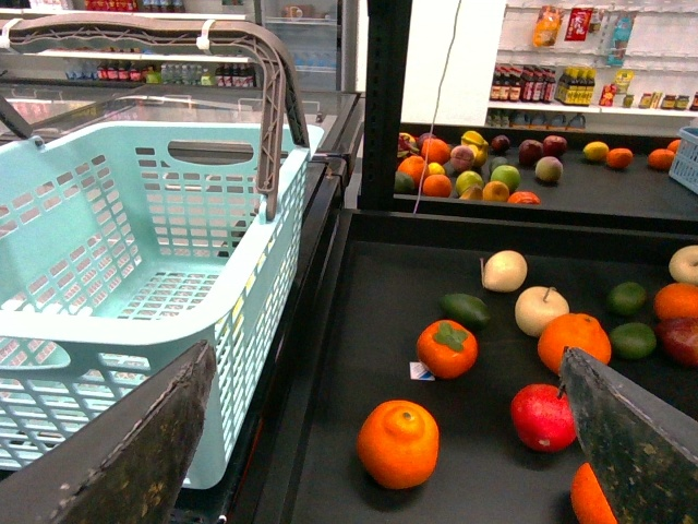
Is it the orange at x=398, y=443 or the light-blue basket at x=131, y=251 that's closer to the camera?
orange
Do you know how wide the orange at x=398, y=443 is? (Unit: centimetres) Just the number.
9.0
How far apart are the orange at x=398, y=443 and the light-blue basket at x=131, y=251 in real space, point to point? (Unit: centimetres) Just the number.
39.8
